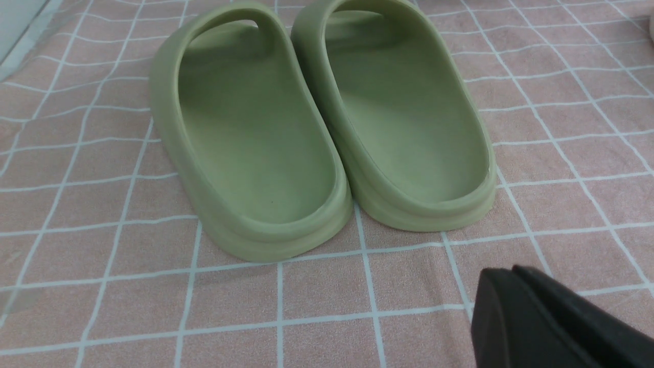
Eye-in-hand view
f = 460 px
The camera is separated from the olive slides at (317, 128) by 0.28 m.
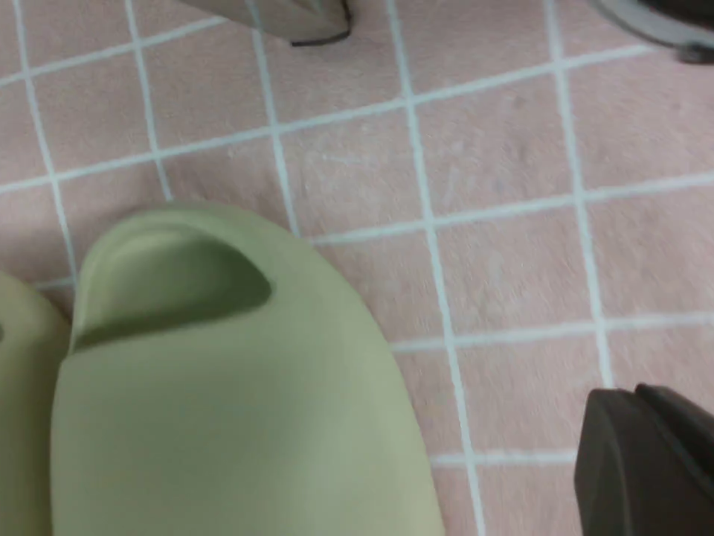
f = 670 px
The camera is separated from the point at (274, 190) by 0.24 m.
